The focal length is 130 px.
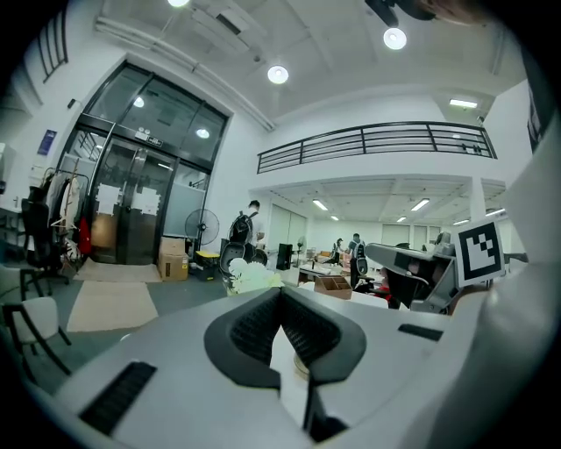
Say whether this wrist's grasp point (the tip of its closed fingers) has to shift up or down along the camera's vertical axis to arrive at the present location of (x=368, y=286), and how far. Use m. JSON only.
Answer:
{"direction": "down", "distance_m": 0.904}

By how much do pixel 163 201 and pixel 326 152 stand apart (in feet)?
14.548

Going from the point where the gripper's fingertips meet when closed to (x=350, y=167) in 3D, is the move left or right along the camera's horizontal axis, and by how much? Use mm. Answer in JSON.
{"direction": "right", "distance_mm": 1553}

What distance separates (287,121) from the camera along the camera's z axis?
4471 millimetres

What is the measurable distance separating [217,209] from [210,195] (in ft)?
1.432

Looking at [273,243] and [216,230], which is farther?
[273,243]

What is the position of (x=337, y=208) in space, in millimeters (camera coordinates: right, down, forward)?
(2838, -744, 6251)

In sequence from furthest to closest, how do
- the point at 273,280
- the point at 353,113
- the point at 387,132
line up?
the point at 353,113, the point at 387,132, the point at 273,280

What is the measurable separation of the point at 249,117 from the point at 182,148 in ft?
9.225

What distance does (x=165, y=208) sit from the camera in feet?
8.864

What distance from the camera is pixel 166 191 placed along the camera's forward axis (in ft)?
8.886

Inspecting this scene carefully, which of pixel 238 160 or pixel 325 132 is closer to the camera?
pixel 325 132

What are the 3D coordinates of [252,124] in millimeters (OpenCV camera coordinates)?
(-1069, -3870, 4434)

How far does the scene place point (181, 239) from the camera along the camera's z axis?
2.791 m

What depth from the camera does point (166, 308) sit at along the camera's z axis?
1335 mm

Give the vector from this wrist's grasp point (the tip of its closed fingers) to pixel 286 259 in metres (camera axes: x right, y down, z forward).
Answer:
(0.258, 1.588, 5.855)

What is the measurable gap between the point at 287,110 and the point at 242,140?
204.3 cm

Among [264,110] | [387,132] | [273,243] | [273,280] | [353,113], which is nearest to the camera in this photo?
[273,280]

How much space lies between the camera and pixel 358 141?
2.792 meters

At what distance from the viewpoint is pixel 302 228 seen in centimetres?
846.7

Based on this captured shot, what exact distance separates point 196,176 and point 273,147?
2875 millimetres

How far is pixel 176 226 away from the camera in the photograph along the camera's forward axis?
3.004m

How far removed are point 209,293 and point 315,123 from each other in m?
5.433

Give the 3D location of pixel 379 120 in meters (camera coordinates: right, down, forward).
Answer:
(2.637, -2.751, 2.538)

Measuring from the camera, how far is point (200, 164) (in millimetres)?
3321

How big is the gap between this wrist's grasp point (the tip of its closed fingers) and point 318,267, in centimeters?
338.9

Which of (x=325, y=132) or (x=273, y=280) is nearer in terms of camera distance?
(x=273, y=280)
